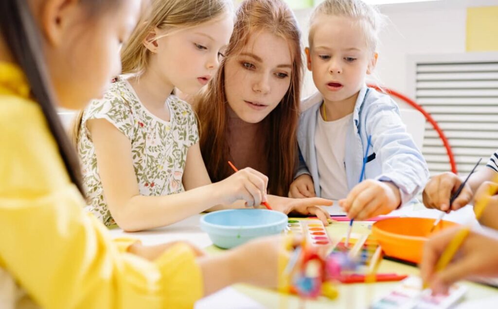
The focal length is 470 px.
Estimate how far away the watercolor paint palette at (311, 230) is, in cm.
84.4
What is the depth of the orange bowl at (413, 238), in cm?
68.9
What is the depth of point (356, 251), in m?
0.692
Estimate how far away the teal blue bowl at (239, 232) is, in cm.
74.8
